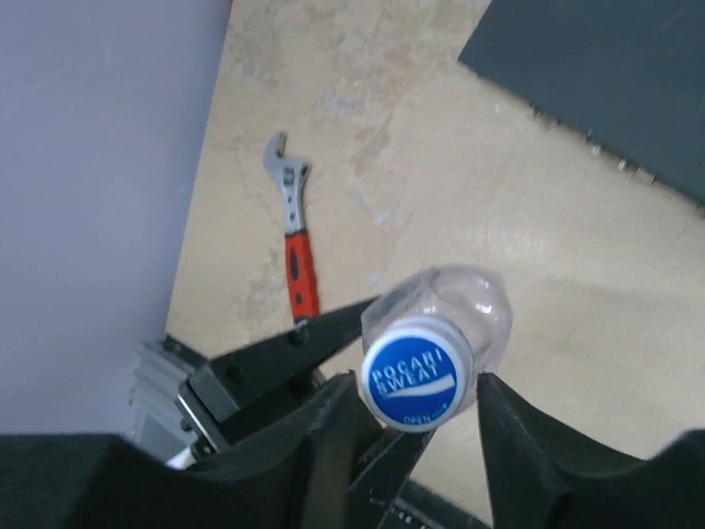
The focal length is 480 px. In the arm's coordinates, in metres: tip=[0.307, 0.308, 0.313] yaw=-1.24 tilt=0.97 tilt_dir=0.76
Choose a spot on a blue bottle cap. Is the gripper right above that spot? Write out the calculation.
Blue bottle cap: at (414, 378)
Going straight down, the gripper lands at: (417, 388)
Error right in the picture ≈ 0.007 m
Error up in the picture ≈ 0.005 m
Picture right, in the arm's axes = (cos(yaw), sin(yaw)) = (cos(-1.24), sin(-1.24)) = (0.325, -0.946)
Picture up, in the arm's axes = (-sin(yaw), cos(yaw)) = (0.946, 0.325)
Move = error right * picture right + error up * picture up = 0.007 * (0.325, -0.946) + 0.005 * (0.946, 0.325) = (0.007, -0.005) m
Target = tip + move = (0.307, 0.308) + (0.007, -0.005) = (0.314, 0.303) m
Length of the move = sqrt(0.007^2 + (-0.005)^2) = 0.009 m
Lined up (within 0.02 m)? 0.009 < 0.02, so yes
